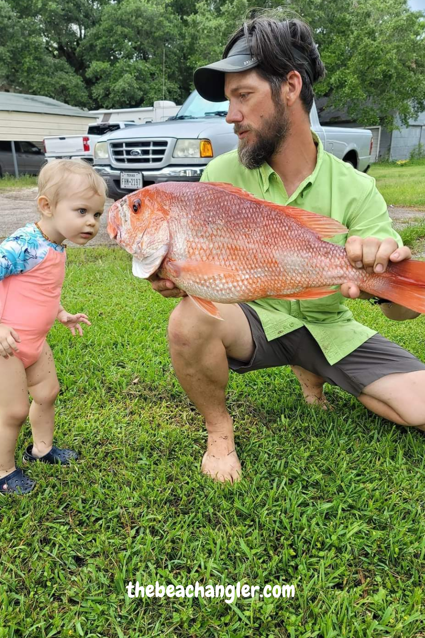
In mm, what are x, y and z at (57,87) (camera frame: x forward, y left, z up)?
(29756, 9323, 13987)

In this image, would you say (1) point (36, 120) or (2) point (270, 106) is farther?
(1) point (36, 120)

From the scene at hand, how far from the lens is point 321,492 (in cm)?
248

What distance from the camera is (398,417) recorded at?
2.80m

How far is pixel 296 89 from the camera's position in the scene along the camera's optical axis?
8.80 ft

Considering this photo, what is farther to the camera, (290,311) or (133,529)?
(290,311)

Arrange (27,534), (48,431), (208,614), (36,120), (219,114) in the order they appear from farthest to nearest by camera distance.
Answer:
(36,120)
(219,114)
(48,431)
(27,534)
(208,614)

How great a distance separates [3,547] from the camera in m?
2.16

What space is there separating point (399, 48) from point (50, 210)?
94.7ft

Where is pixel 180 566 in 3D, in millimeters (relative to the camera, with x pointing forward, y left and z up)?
(2083, 135, -1038)

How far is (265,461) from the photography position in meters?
2.72

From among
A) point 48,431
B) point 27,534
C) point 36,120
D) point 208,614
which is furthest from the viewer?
point 36,120

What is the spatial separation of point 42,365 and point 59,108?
2609 centimetres

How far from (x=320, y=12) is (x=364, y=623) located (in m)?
30.7

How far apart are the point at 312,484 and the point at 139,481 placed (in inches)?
35.1

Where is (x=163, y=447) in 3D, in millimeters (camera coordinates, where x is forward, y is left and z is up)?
(2835, 280, -734)

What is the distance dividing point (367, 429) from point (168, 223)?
1787 mm

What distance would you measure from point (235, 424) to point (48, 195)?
1.71 metres

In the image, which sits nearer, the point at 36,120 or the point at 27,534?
the point at 27,534

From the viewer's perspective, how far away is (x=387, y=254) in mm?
2056

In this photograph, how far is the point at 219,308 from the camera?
272cm

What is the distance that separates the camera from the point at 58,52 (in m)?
31.9

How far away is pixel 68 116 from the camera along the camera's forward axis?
2446 cm
